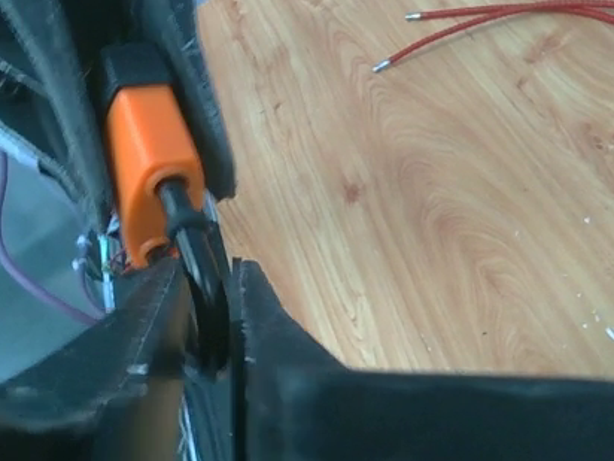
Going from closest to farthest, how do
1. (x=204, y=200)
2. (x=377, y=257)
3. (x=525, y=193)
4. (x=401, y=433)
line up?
(x=401, y=433) < (x=204, y=200) < (x=525, y=193) < (x=377, y=257)

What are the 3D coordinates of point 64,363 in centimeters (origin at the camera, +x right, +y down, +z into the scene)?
(-3.2, 1.8, 8.3)

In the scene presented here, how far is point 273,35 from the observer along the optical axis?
2.042ft

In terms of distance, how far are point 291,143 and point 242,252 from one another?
0.10 meters

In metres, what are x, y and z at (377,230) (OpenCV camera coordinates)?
(0.049, -0.001, 0.470)

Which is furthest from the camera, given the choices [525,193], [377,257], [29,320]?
[29,320]

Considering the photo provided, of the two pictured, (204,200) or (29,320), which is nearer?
(204,200)

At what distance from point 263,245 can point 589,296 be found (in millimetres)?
233

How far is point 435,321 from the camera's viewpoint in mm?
420

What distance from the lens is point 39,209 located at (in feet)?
2.25

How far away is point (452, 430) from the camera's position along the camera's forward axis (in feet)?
0.11

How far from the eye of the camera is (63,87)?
0.15 meters

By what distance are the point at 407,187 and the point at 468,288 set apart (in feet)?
0.30

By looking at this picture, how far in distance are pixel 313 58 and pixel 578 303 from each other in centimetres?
31.3

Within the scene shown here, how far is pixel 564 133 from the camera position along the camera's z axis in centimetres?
43.5

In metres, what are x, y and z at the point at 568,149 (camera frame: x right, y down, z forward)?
(0.165, -0.052, 0.429)

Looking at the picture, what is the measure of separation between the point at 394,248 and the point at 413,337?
0.07 m

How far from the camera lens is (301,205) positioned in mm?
513

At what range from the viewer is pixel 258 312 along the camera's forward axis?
0.345 feet

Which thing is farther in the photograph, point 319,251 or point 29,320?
point 29,320

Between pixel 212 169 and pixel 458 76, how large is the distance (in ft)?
1.23

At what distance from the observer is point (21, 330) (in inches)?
23.95

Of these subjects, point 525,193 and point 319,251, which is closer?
point 525,193
